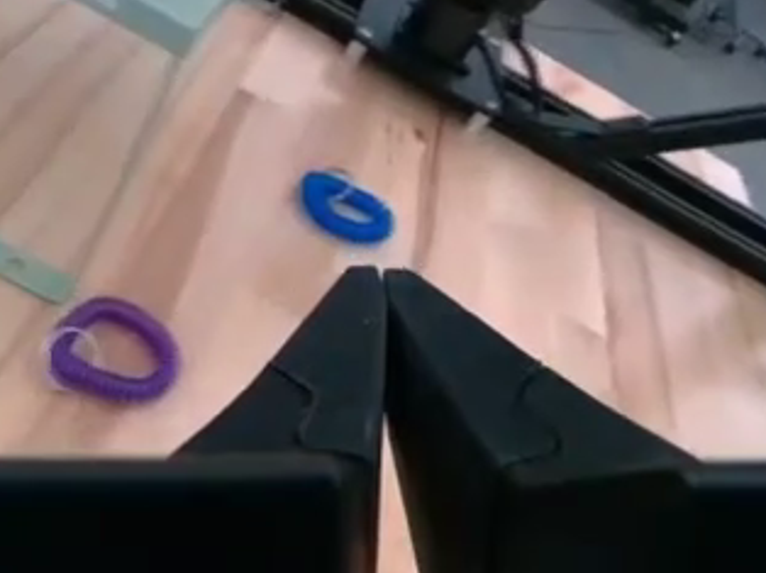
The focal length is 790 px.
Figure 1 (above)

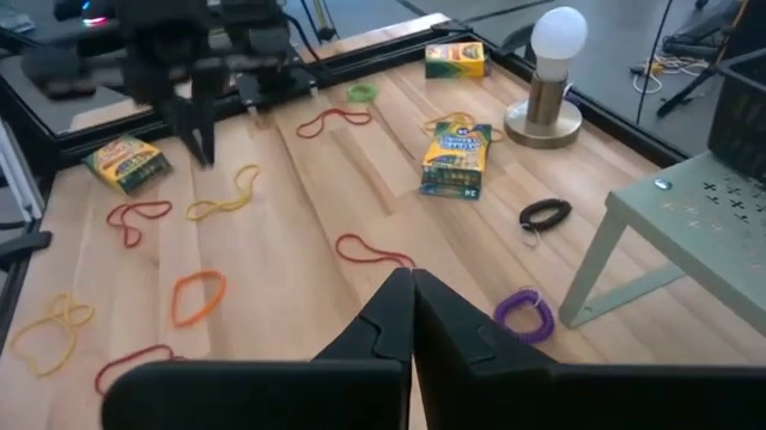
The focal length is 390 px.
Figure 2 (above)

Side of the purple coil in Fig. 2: right.
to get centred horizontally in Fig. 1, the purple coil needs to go right.
